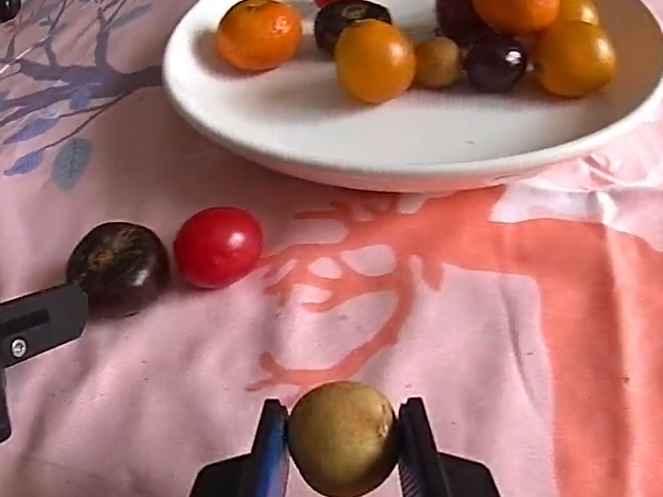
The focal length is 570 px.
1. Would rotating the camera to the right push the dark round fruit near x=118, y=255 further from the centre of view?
yes
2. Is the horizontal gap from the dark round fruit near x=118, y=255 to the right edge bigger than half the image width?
yes
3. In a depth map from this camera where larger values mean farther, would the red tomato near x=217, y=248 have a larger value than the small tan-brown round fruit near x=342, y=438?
yes
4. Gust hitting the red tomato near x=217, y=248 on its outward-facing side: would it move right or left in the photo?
right
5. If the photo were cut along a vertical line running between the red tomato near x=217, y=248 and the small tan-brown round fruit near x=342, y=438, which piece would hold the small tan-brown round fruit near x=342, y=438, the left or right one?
right
